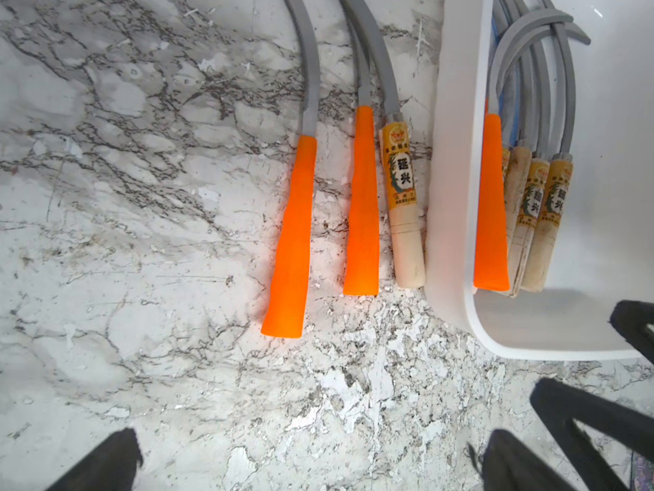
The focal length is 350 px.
measured depth of the surface at 199,305:
24.5 cm
measured depth of the surface at 582,239:
39.1 cm
measured depth of the surface at 515,462:
7.9 cm
measured depth of the surface at 247,378:
25.9 cm
measured depth of the surface at 413,414:
31.9 cm
measured depth of the surface at 112,259:
22.2 cm
